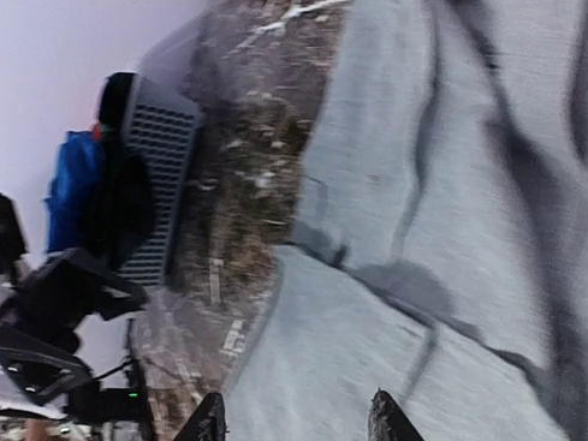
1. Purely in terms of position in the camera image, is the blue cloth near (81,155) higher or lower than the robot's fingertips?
higher
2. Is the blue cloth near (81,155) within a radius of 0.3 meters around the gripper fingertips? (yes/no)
no
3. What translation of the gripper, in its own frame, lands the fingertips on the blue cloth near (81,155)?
left: 0.255 meters; down: 0.053 meters; forward: 0.357 meters
